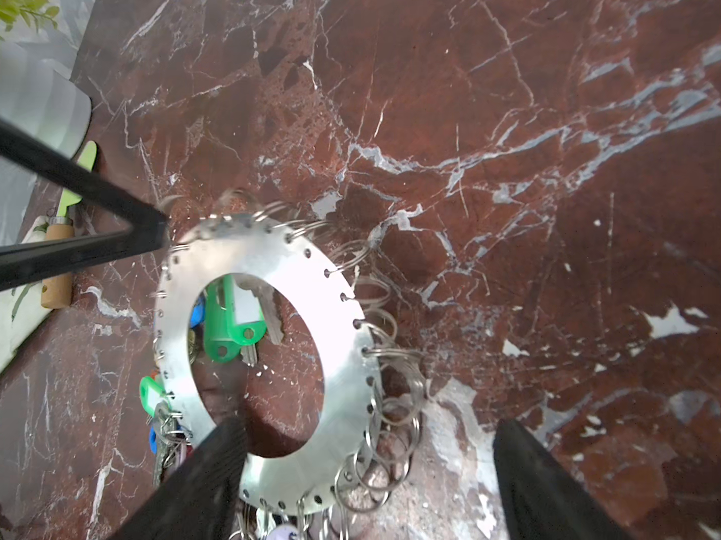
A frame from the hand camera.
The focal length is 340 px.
### Which way is the small wooden handle from the fingertips, left or right, and how far? Round it.
Left by 30 centimetres.

### The small wooden handle: how far in front of the fingers, along the direction the hand points? Round it.
Approximately 22 centimetres.

